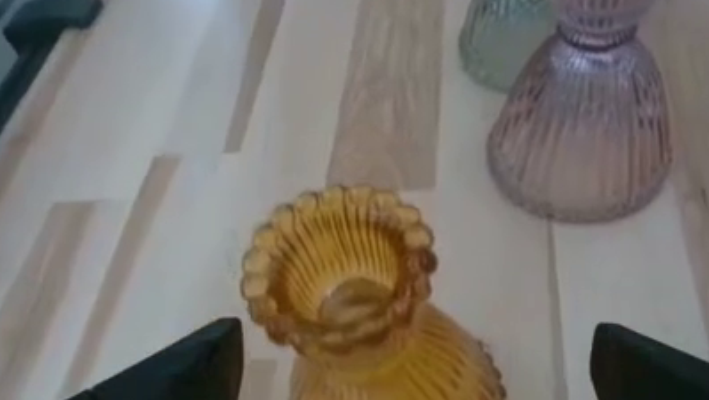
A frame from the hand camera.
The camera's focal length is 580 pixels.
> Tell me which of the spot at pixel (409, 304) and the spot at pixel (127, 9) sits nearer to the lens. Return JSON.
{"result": "spot at pixel (409, 304)"}
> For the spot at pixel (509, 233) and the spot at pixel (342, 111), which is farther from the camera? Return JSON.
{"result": "spot at pixel (342, 111)"}
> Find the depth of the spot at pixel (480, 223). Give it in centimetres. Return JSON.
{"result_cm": 21.9}
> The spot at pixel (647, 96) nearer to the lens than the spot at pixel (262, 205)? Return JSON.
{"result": true}
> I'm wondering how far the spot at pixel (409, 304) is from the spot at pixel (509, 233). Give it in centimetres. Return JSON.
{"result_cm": 11.6}
